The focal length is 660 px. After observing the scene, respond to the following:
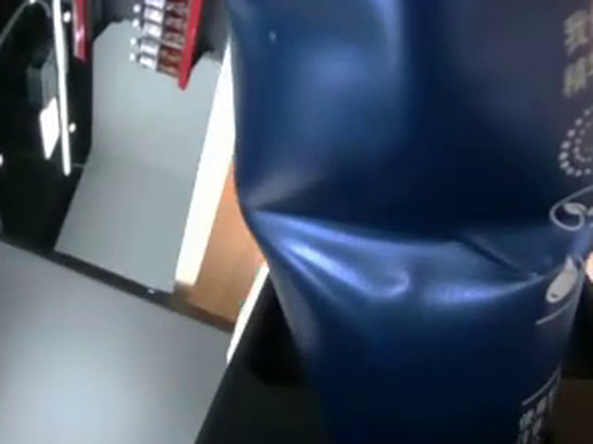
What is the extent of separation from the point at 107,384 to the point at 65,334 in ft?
0.30

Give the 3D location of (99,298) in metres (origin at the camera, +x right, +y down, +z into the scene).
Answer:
(-0.182, 0.072, 0.646)

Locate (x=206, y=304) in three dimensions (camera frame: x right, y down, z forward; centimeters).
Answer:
(-8.4, 7.9, 65.0)

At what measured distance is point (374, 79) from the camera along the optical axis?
1.98 inches

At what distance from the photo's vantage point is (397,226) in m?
0.06

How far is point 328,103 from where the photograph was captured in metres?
0.05

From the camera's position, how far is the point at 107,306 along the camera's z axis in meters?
0.65

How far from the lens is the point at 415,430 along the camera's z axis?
6.4 centimetres

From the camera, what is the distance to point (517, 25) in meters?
0.05

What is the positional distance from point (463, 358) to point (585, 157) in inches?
0.81

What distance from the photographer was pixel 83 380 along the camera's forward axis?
2.456 feet

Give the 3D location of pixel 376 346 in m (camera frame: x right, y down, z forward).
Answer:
(0.007, 0.011, 0.059)

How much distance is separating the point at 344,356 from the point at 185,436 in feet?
2.62

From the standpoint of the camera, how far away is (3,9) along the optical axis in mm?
4159

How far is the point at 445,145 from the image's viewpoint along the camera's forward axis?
5.1cm

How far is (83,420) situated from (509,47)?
0.84 m
